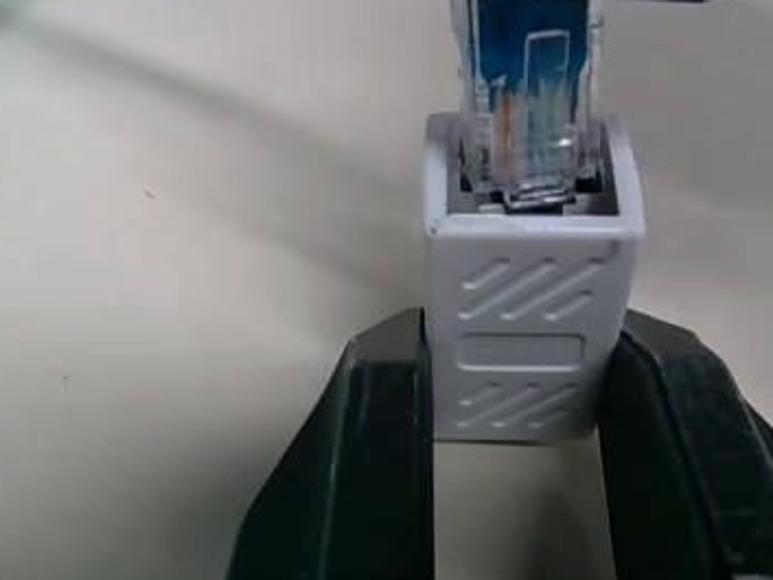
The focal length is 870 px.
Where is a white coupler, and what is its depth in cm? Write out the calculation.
Position in the image: (533, 292)
Opposite edges: (430, 280), (631, 280)
Size in pixels = 631 − 430 = 201 px
True size ≈ 1.9 cm
Depth = focal length × true size / size in pixels = 870 × 1.9 / 201 = 8.2 cm
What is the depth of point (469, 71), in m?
0.077
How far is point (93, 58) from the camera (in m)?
0.149
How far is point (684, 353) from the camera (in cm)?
8.2
